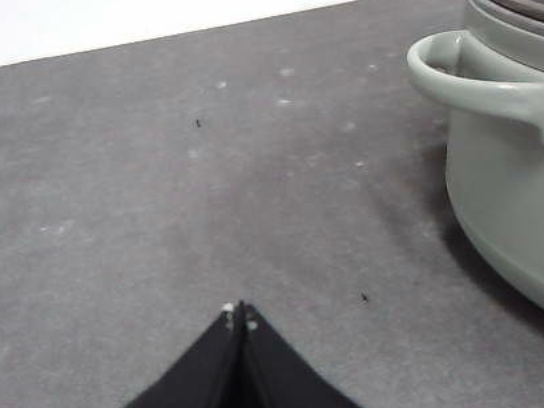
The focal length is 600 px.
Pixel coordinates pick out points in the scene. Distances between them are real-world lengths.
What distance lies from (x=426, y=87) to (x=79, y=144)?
351 mm

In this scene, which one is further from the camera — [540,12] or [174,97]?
[174,97]

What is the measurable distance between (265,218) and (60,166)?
0.194m

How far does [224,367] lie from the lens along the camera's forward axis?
101 mm

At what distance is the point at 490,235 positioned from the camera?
27.3cm

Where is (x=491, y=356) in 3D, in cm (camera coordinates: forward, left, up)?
(26.8, -9.5, -6.6)

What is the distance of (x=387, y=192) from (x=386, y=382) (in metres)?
0.152

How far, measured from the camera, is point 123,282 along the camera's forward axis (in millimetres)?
340

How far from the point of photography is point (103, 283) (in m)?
0.341

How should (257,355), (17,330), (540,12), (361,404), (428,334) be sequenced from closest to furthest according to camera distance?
(257,355)
(540,12)
(361,404)
(428,334)
(17,330)

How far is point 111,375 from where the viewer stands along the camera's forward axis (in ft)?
0.926

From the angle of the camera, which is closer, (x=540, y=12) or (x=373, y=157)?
(x=540, y=12)

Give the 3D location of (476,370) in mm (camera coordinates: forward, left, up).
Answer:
(263, -87, -71)

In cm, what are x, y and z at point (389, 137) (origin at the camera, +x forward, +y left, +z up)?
(44.9, -8.6, 4.9)

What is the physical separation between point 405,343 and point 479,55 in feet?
0.424

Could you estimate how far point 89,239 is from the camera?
1.246 feet

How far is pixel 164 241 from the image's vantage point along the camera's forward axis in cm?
36.9

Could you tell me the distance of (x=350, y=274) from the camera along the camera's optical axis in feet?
1.063

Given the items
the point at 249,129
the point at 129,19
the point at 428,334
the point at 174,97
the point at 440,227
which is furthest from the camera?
the point at 129,19

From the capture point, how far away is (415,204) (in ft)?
1.223

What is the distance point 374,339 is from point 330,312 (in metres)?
0.027

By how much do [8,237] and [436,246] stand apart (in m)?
0.271

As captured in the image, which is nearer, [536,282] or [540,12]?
[540,12]
